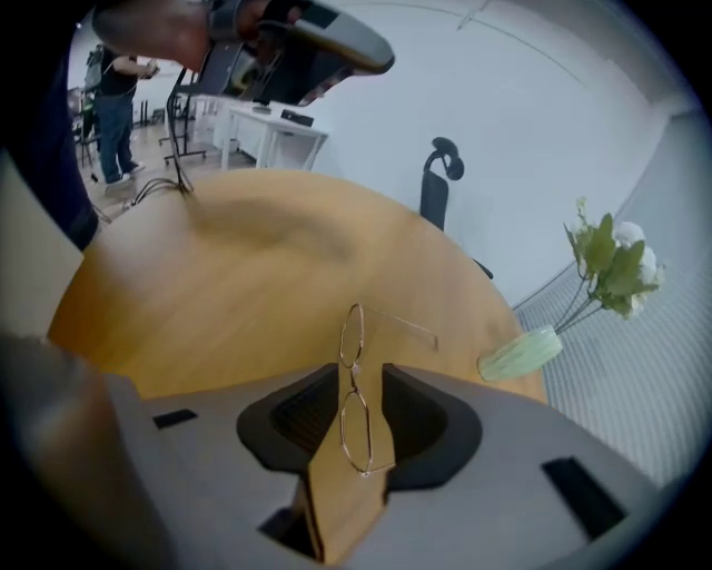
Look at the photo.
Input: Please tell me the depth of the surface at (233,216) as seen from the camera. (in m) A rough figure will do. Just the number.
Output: 0.19
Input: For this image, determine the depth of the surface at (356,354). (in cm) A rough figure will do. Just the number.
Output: 16
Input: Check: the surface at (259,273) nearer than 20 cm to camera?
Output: yes
